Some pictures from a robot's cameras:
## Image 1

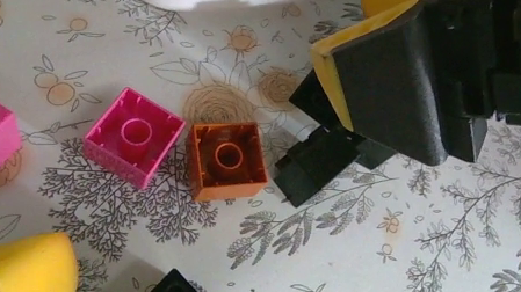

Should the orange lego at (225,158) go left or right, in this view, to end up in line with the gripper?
right

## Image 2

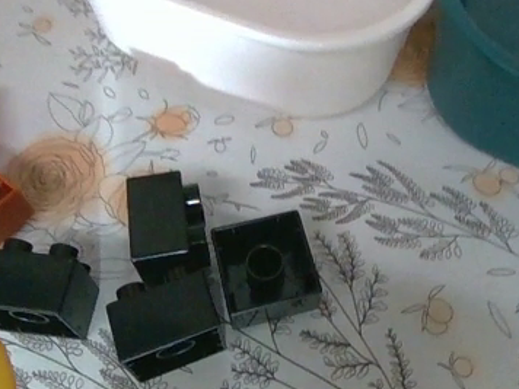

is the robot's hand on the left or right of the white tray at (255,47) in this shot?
right

